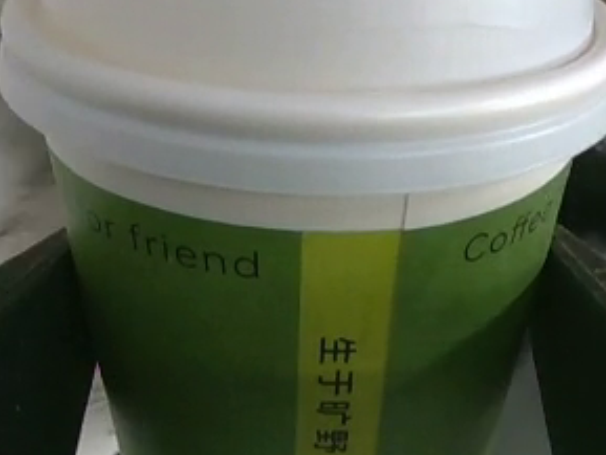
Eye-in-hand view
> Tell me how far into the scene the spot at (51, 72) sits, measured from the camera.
about 9.0 cm
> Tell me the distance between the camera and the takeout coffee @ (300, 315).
about 10.0 cm
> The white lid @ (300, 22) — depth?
about 8.2 cm
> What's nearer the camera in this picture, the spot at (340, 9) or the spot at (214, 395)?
the spot at (340, 9)
